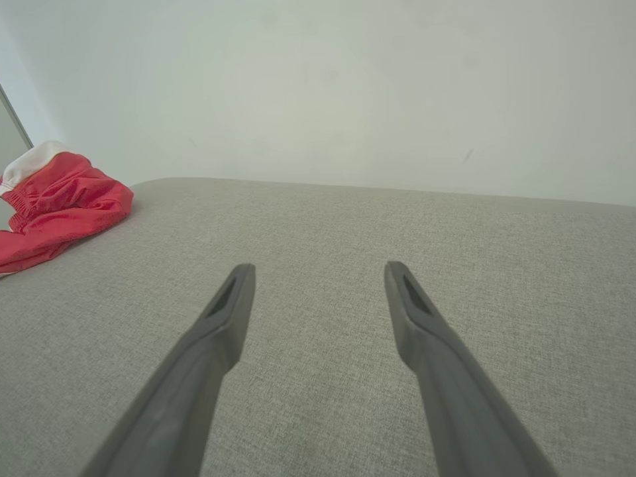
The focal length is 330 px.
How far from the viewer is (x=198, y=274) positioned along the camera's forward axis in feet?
0.943

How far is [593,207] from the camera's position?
0.989ft

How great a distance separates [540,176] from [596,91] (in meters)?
0.121

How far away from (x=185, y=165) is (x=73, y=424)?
0.706m

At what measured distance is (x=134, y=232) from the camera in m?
0.392

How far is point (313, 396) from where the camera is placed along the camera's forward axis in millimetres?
171

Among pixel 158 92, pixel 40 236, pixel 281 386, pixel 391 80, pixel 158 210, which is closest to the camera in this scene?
pixel 281 386

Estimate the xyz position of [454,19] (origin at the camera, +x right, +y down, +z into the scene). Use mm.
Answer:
(181, -291, 435)

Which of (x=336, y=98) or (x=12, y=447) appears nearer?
(x=12, y=447)

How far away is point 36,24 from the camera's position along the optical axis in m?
0.830

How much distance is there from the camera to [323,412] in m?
0.162

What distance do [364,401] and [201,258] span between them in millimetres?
210

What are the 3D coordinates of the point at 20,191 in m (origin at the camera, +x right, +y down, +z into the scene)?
(-0.344, -0.055, 0.381)

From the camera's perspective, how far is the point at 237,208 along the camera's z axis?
0.411 m

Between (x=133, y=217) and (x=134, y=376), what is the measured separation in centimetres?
28.7

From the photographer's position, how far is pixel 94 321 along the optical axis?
261 mm

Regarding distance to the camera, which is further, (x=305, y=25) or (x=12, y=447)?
(x=305, y=25)

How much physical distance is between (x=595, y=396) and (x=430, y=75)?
1.513ft

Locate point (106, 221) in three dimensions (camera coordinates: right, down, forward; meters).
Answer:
(-0.258, -0.020, 0.406)

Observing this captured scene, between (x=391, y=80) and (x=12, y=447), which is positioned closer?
(x=12, y=447)

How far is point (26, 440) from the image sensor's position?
0.606 feet

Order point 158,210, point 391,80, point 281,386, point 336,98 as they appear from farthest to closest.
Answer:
point 336,98 > point 391,80 > point 158,210 > point 281,386

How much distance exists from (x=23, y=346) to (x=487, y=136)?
58.8 centimetres
